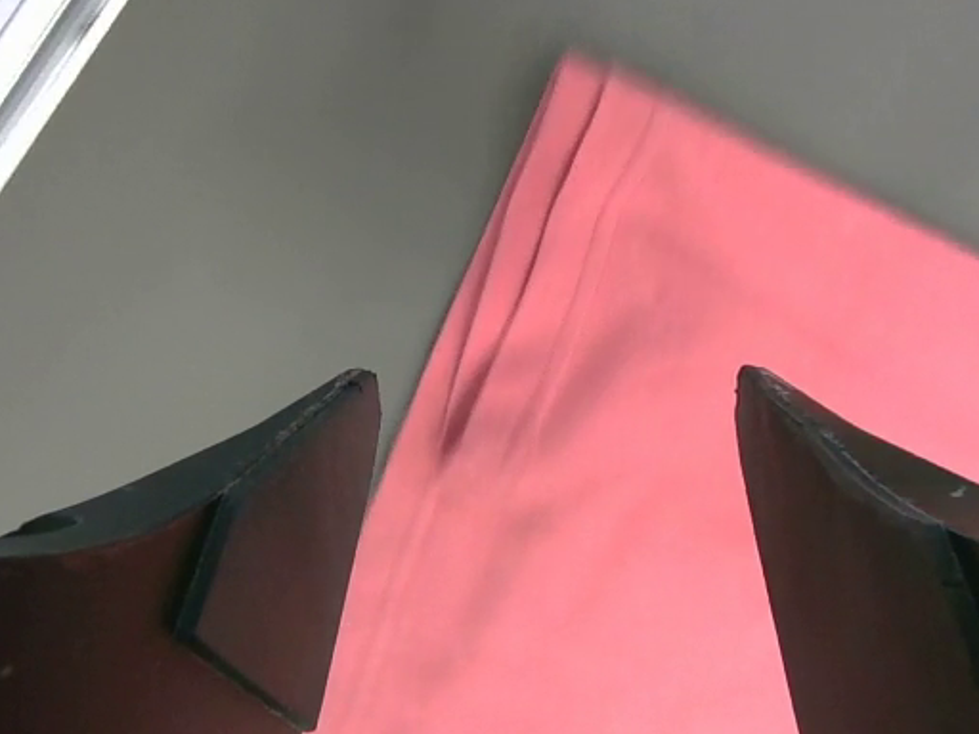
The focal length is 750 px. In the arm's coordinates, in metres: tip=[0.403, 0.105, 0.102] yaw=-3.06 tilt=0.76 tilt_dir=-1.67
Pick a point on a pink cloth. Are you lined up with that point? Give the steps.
Pink cloth: at (559, 587)
Going straight down, the gripper lands at: (515, 325)
Offset right in the picture ≈ 0.013 m
Offset up in the picture ≈ -0.086 m
Picture right, in the arm's axes = (cos(yaw), sin(yaw)) = (cos(-3.06), sin(-3.06)) = (-0.997, -0.082)
Picture up, in the arm's axes = (-sin(yaw), cos(yaw)) = (0.082, -0.997)
Move = offset right · picture right + offset up · picture up = 0.013 · (-0.997, -0.082) + (-0.086) · (0.082, -0.997) = (-0.020, 0.085) m
Goal = tip + move = (0.403, 0.105) + (-0.020, 0.085) = (0.383, 0.190) m
Length of the move = √((-0.020)² + 0.085²) = 0.087 m
Lined up (within 0.02 m)? 0.087 ≥ 0.02, so no
